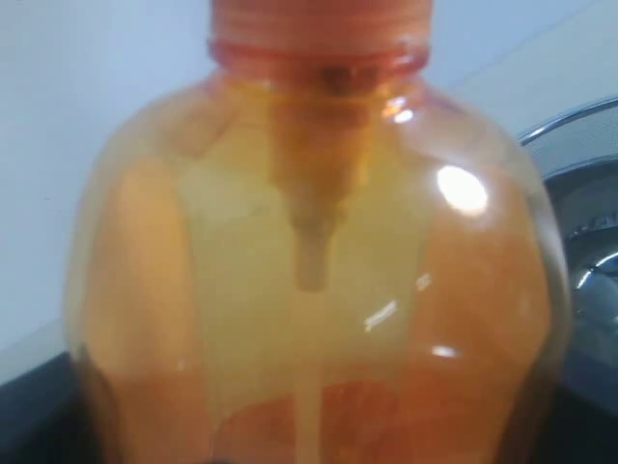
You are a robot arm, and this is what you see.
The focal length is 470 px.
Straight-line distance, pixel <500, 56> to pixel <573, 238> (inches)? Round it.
~14 in
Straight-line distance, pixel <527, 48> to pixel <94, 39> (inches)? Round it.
~18 in
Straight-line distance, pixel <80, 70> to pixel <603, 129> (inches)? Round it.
~15 in
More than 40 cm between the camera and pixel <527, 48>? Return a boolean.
True
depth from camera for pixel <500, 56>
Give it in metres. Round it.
~0.55 m
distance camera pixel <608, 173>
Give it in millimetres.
~251 mm
